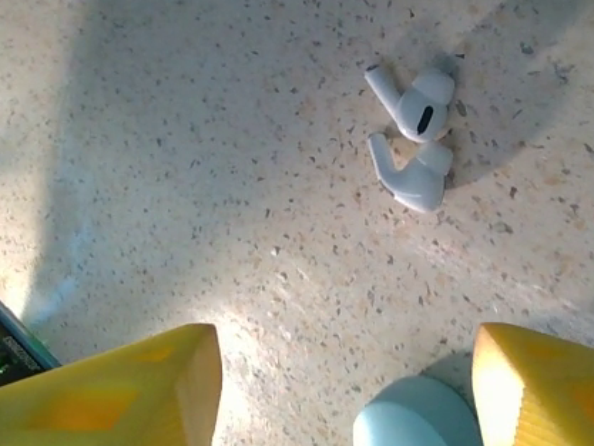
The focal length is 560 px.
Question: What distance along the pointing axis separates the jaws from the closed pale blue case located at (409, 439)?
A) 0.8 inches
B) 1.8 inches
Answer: B

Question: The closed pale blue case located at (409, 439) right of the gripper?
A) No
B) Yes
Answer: B

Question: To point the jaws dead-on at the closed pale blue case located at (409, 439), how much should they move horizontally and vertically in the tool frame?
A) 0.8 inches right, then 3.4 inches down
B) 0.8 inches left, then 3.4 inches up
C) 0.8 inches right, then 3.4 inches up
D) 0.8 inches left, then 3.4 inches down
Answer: A

